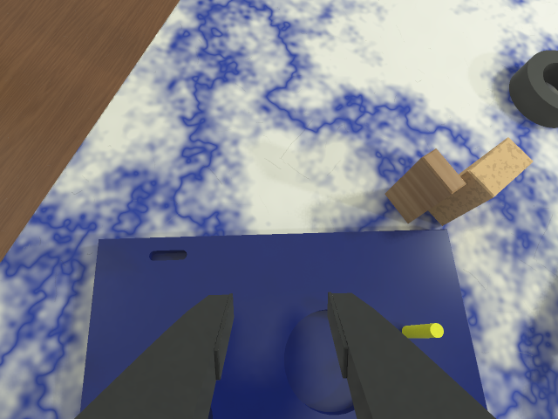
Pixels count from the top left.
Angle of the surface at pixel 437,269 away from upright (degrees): 90
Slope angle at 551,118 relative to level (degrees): 90
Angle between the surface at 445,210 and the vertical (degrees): 0
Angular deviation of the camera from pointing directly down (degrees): 21
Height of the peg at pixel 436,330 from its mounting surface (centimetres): 3
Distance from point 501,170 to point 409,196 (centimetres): 5
